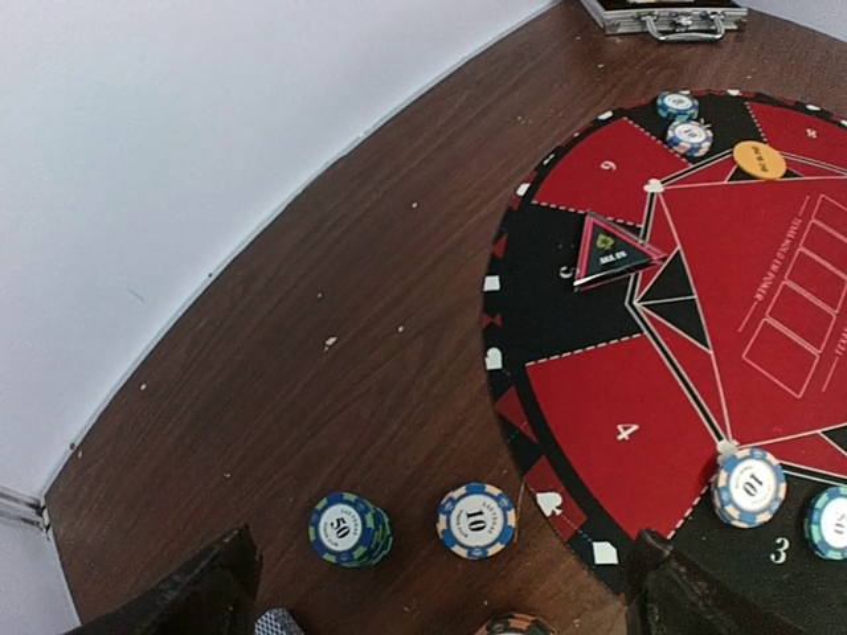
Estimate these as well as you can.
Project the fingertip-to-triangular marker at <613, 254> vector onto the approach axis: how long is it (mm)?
218
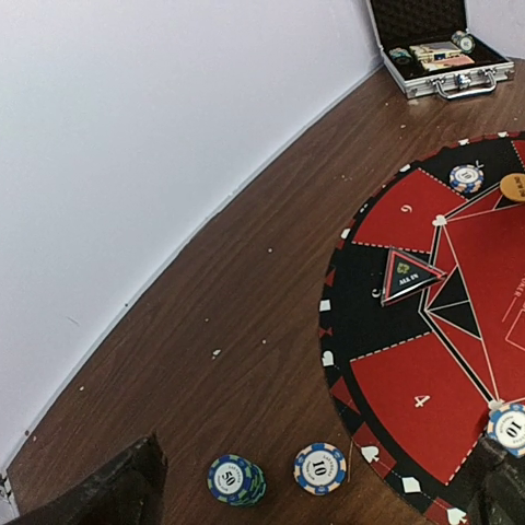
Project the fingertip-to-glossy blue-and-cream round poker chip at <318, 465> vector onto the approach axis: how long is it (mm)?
109
